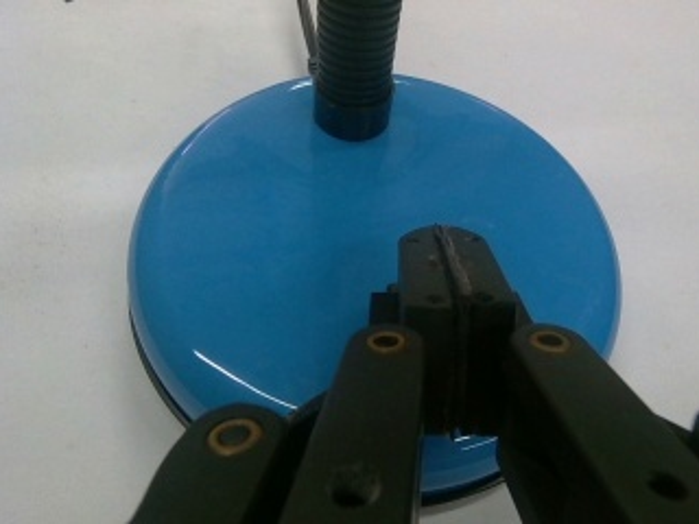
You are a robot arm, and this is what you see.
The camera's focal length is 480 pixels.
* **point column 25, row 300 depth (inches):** 6
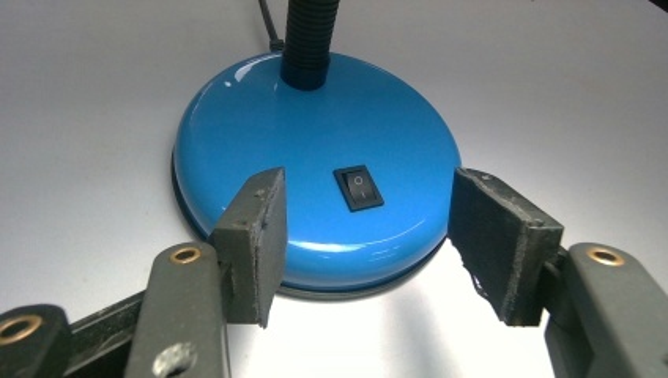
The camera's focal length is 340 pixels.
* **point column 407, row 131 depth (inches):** 7
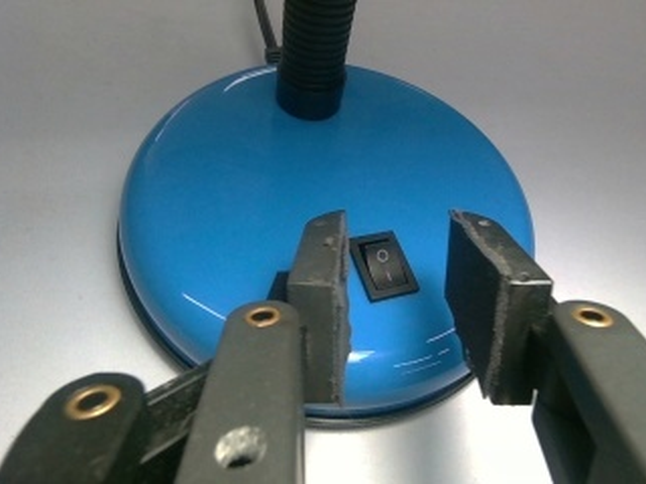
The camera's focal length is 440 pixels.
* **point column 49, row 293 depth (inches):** 5
